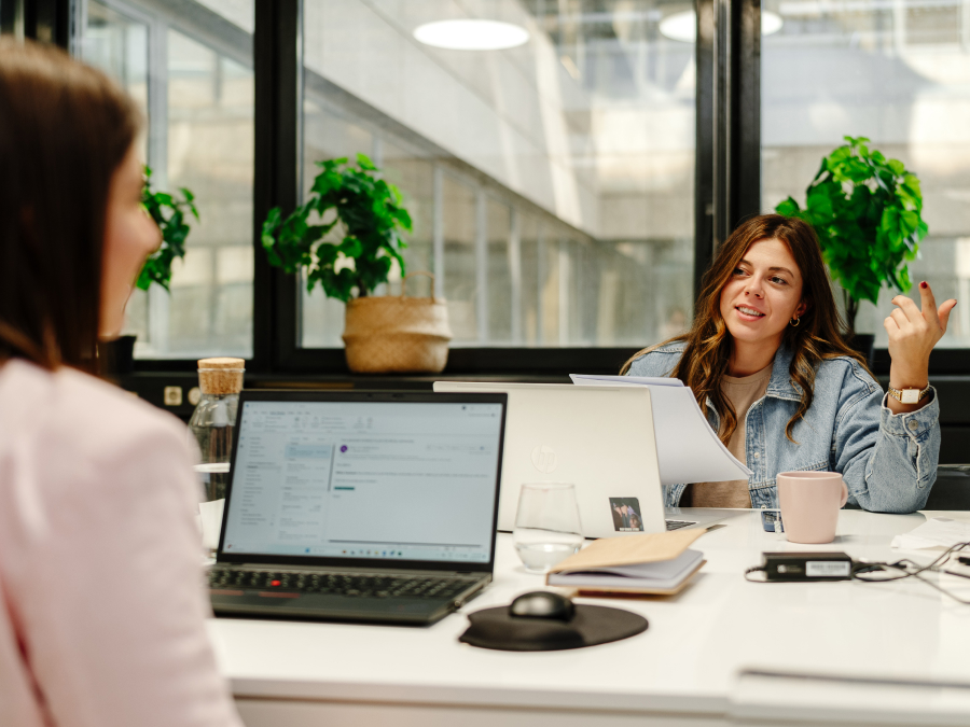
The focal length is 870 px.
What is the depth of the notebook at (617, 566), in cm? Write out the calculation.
Opposite edges: (546, 580), (704, 561)
Actual size ≈ 19.3 cm
Apparent size = √((704 - 546)² + (580 - 561)²) = 159 px
Depth = focal length × actual size / apparent size = 870 × 19.3 / 159 = 105.6 cm
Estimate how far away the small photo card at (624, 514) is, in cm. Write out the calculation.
Opposite edges: (609, 498), (643, 530)
Actual size ≈ 7.3 cm
Apparent size = √((643 - 609)² + (530 - 498)²) = 47 px
Depth = focal length × actual size / apparent size = 870 × 7.3 / 47 = 135.1 cm
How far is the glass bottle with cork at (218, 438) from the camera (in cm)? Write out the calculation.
Opposite edges: (225, 357), (202, 501)
Actual size ≈ 22.6 cm
Apparent size = √((225 - 202)² + (501 - 357)²) = 146 px
Depth = focal length × actual size / apparent size = 870 × 22.6 / 146 = 134.7 cm
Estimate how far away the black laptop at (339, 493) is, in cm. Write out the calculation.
Opposite edges: (223, 508), (497, 508)
Actual size ≈ 34.9 cm
Apparent size = 497 - 223 = 274 px
Depth = focal length × actual size / apparent size = 870 × 34.9 / 274 = 110.8 cm
